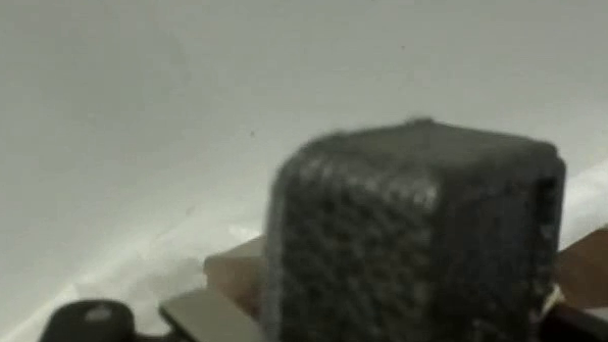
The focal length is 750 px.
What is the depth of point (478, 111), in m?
0.261
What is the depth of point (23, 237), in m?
0.234
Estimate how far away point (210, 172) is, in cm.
24.3
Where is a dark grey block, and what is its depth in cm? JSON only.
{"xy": [414, 213], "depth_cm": 10.3}
